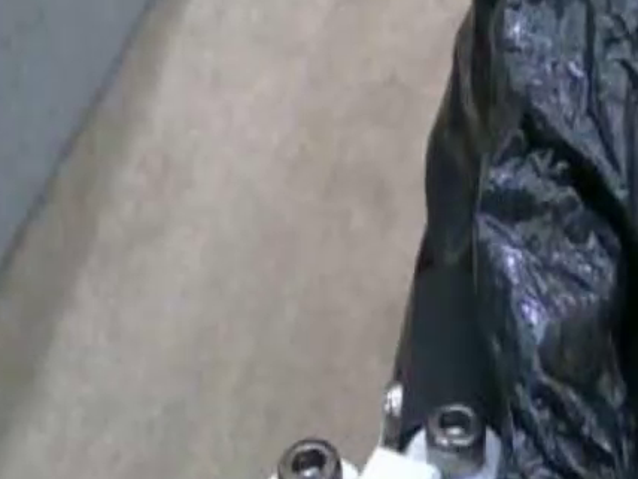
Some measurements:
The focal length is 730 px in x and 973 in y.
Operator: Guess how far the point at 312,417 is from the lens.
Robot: Looks like 45.9 centimetres.
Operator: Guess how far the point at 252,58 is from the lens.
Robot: Looks like 56.9 centimetres.
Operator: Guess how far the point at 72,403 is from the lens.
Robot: Looks like 49.4 centimetres.
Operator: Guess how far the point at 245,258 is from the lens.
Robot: Looks like 50.9 centimetres.
